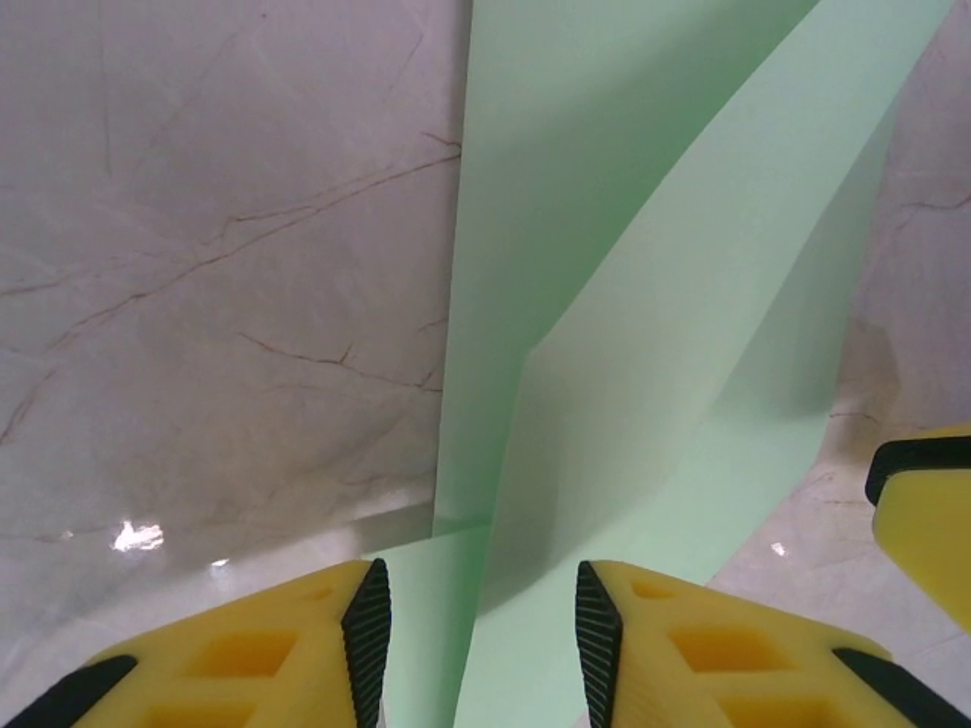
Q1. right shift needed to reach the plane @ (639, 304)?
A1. yes

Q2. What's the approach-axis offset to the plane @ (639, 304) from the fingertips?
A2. 4.2 cm

